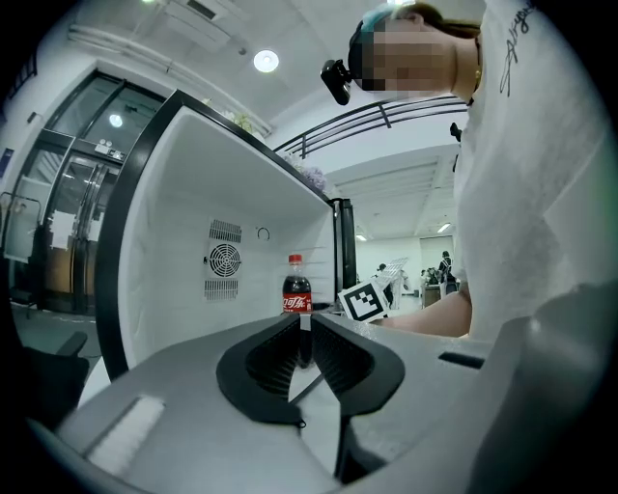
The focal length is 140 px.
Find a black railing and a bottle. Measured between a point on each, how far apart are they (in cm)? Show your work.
Black railing: pixel (357, 121), depth ≈ 194.3 cm
Bottle: pixel (296, 288), depth ≈ 28.6 cm
Difference across the image ≈ 233.9 cm
Depth difference = 194.3 - 28.6 = 165.7 cm
Distance = sqrt(difference across the image^2 + depth difference^2) = sqrt(233.9^2 + 165.7^2) = 286.6 cm
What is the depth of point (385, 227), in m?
4.535
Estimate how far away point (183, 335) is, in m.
0.229
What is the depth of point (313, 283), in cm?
39.0
